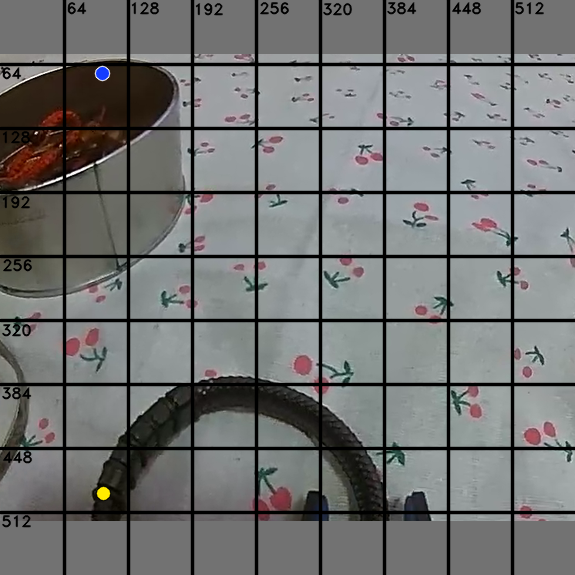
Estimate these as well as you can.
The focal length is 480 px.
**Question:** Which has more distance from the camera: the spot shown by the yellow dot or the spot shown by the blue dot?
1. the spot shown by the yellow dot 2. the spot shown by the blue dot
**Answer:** 2

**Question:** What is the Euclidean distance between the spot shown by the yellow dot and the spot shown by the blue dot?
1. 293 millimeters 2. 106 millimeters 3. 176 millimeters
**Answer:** 3

